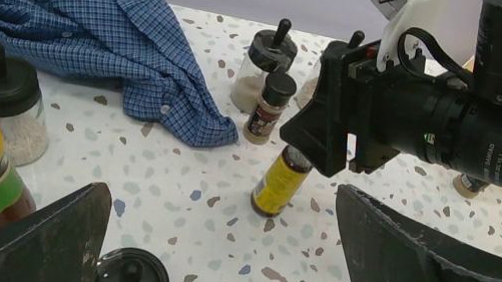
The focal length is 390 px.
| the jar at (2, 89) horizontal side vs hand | Left. |
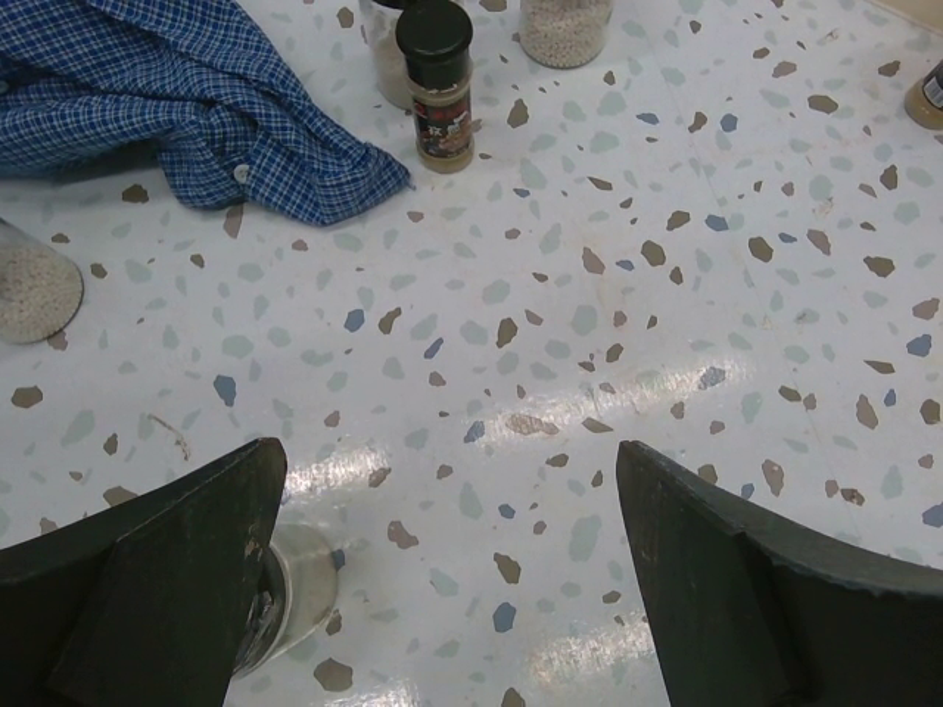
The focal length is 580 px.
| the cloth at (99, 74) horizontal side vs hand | Left. |
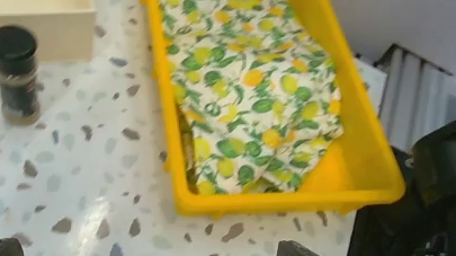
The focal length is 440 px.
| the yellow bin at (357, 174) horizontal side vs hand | Right. |
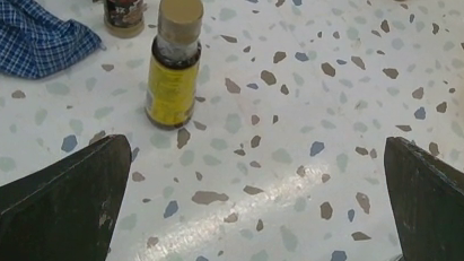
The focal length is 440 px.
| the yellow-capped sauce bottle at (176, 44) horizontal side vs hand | Left. |
